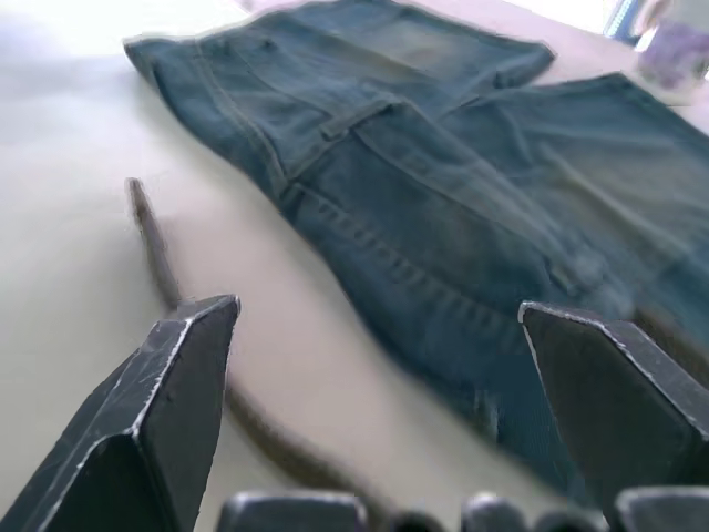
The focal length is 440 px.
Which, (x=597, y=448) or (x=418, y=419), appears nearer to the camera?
(x=597, y=448)

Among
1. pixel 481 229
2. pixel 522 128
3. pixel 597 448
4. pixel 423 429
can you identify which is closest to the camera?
pixel 597 448

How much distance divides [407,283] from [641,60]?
1.311ft

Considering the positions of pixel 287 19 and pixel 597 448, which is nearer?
pixel 597 448

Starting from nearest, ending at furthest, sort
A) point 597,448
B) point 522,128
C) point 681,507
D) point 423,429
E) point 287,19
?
point 681,507
point 597,448
point 423,429
point 522,128
point 287,19

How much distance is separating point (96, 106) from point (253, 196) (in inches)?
6.11

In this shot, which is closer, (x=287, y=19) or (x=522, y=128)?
(x=522, y=128)

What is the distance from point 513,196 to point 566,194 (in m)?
0.050

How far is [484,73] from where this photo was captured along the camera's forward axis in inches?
15.90

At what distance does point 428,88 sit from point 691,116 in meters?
0.251

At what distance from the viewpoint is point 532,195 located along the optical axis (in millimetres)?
282

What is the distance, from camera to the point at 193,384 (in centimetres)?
7.4

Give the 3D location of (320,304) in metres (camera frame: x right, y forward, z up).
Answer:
(-0.017, 0.220, -0.019)

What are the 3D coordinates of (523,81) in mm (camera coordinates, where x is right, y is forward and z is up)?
(158, 407, 174)

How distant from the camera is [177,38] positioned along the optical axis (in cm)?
41.0

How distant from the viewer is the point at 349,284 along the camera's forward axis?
0.223 meters

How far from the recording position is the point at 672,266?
25.8 centimetres

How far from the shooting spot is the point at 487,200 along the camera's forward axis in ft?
0.835

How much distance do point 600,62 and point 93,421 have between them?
56.5 centimetres

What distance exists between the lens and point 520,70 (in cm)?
41.5

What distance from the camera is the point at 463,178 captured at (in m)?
0.267

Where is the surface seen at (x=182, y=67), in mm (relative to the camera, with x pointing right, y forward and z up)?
(-135, 337, 156)

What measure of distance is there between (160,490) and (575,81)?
1.539 ft
